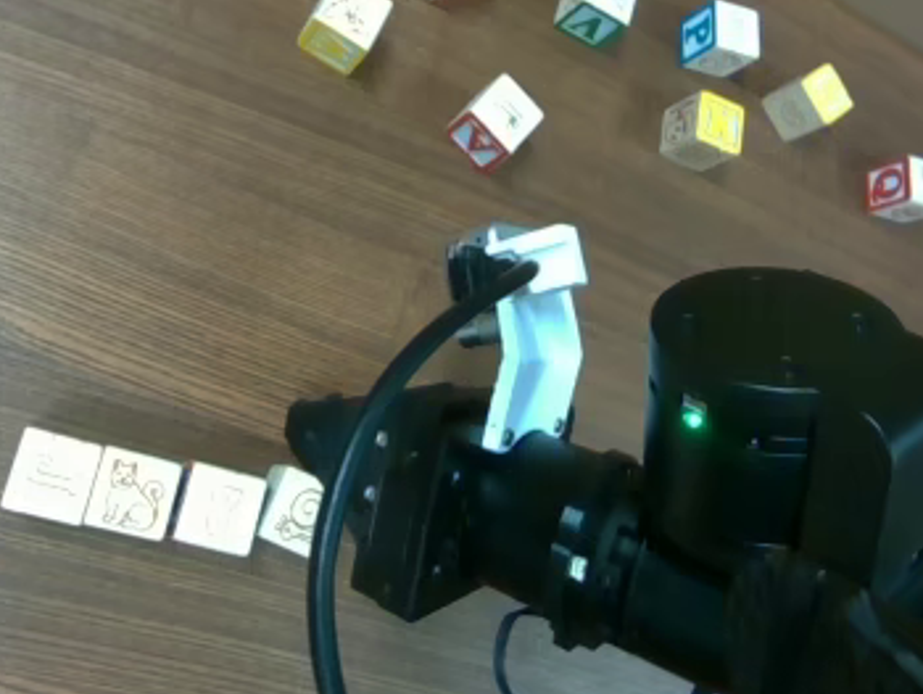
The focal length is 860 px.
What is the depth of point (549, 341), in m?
0.286
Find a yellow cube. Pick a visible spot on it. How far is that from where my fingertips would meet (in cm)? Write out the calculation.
Where the fingertips would meet: at (337, 595), depth: about 9.5 cm
Yellow cube: at (702, 120), depth: about 45.3 cm
Ahead = object depth - fingertip depth = 45.3 - 9.5 = 35.8 cm
Right of the fingertips: about 19.0 cm
Down from the fingertips: about -12.5 cm
Total distance = sqrt(ahead^2 + right^2 + down^2) = sqrt(35.8^2 + 19.0^2 + (-12.5)^2) = 42.4 cm
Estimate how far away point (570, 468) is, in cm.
27.2
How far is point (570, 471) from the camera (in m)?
0.271
